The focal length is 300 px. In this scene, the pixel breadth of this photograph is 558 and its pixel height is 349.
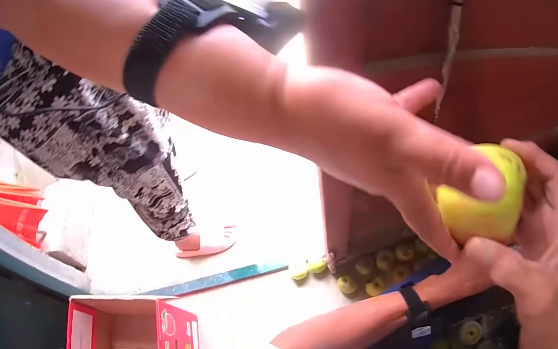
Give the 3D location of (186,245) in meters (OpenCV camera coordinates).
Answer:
(-0.334, 0.245, 1.015)

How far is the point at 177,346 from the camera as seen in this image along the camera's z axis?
71.8 centimetres

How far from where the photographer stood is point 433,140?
113 mm

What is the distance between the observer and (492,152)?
15.3 centimetres

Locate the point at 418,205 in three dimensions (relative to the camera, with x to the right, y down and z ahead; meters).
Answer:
(0.080, 0.017, 0.159)

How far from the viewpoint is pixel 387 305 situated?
36.5 cm

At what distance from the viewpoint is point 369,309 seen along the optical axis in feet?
1.20

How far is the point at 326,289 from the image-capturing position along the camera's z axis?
35.58 inches

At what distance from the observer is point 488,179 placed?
101 millimetres

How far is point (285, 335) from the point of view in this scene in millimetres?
364

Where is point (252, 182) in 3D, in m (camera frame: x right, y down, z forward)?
(-0.104, 0.031, 1.167)

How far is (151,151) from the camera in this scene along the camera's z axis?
0.54 m
